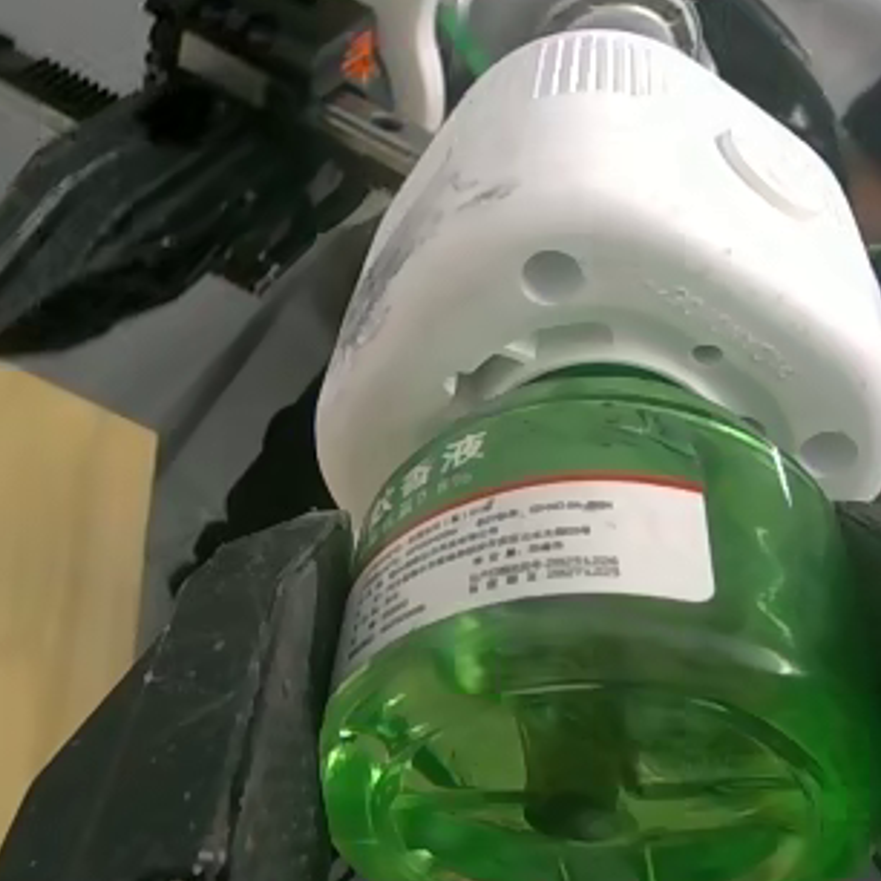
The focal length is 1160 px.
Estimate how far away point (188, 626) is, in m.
0.075
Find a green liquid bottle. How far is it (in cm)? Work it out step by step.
Location: (600, 735)
Opposite edges: (337, 665), (861, 651)
Apparent size = sqrt((861 - 337)^2 + (665 - 651)^2) = 524 px
Real size: about 3.6 cm
Depth = focal length * real size / apparent size = 1160 * 3.6 / 524 = 8.0 cm
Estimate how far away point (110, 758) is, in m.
0.065
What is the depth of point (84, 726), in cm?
6.8
